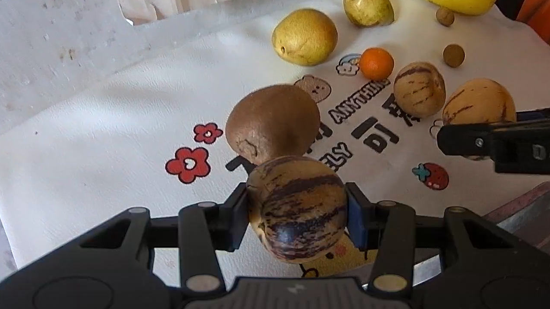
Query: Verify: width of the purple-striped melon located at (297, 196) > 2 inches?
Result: Nope.
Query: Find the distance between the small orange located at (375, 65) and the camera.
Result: 291 millimetres.
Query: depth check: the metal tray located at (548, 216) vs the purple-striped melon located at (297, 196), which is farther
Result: The metal tray.
